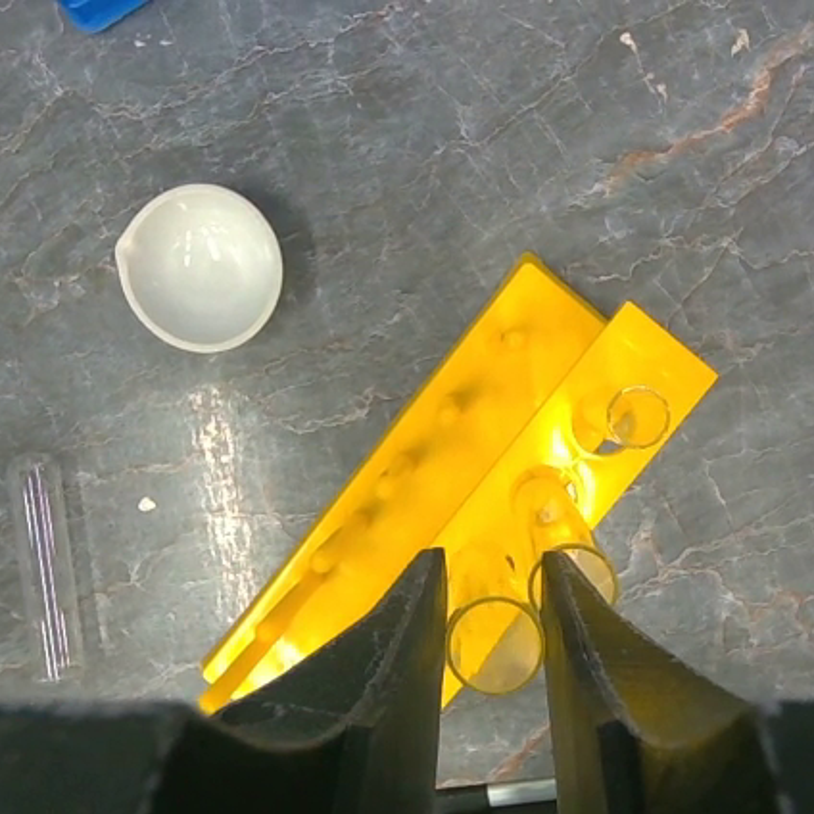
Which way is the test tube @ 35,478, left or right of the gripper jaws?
Left.
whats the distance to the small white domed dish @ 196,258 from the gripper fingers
8.8 inches.
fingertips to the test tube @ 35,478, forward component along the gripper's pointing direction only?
5.0 inches.
